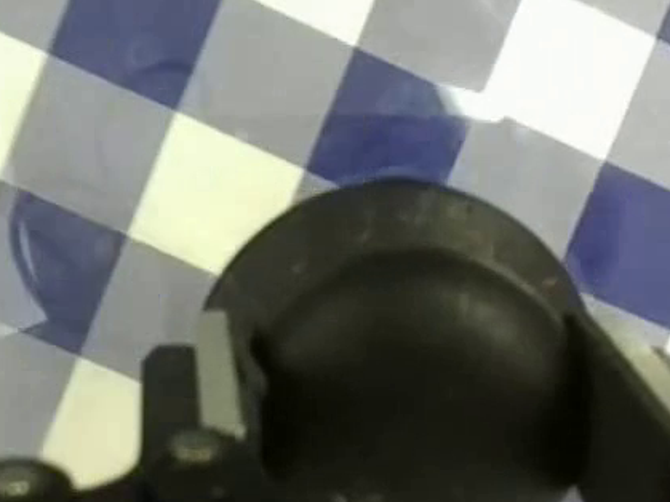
**Seen from the camera, which is farther off, the spot at (523, 26) or the spot at (374, 373)?**
spot at (523, 26)

**Seen from the camera, which is farther off, the spot at (291, 323) or the spot at (621, 155)?**
spot at (621, 155)

**Seen from the camera, which is farther off, the spot at (662, 199) or the spot at (411, 245)?**
spot at (662, 199)

**How far from the camera would you say the spot at (630, 486) is? (in millimeters) Leave out the unit.**
149

**What's the distance between the spot at (621, 155) and the spot at (374, 373)? (in millimeters) Leave out the unit.**
256

**What's the length of the vector from the spot at (662, 199) to the spot at (523, 26)? (in millimeters) Leave out the unit.**
73

